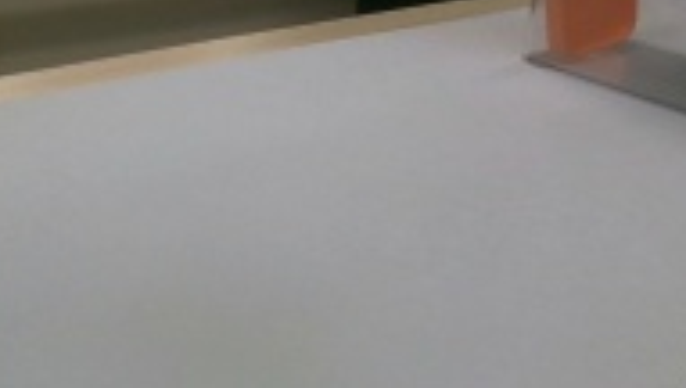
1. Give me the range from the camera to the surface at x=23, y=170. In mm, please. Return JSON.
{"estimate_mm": 334}
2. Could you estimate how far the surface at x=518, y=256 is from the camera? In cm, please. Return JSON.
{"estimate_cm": 30.0}
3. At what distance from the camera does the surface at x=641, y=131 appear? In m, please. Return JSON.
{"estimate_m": 0.419}
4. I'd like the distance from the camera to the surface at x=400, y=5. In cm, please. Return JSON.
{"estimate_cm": 161.0}
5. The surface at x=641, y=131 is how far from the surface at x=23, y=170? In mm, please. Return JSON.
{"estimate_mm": 305}
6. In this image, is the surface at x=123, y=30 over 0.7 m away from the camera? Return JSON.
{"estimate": true}
